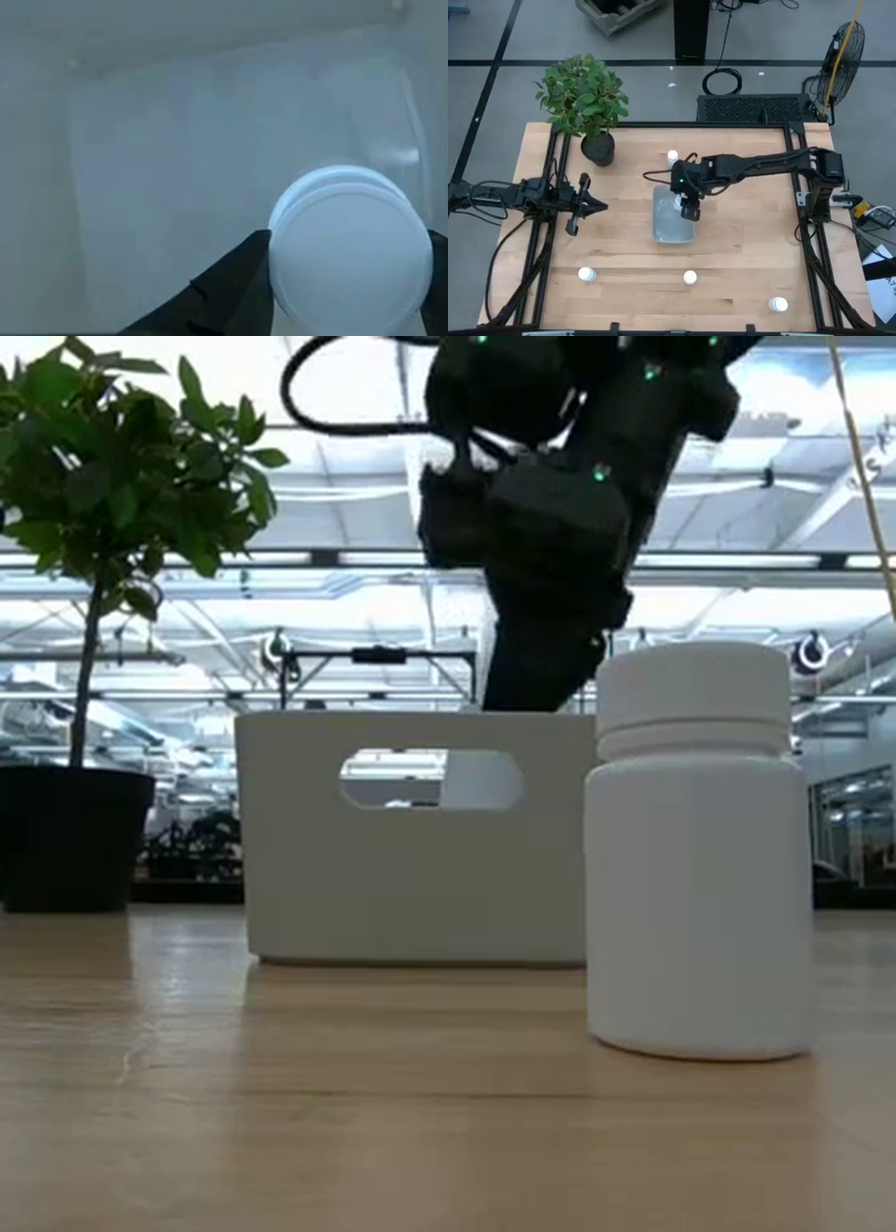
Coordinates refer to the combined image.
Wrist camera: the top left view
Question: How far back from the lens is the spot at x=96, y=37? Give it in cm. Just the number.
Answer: 19.0

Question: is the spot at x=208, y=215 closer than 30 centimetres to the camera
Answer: yep

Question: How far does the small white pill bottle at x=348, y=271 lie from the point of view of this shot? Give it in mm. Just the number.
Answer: 89

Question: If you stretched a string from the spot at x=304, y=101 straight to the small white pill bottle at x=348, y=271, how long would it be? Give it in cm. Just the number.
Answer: 12.3

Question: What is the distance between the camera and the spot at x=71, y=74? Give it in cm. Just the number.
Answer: 21.9

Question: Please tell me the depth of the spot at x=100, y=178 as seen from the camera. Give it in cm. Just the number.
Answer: 22.4

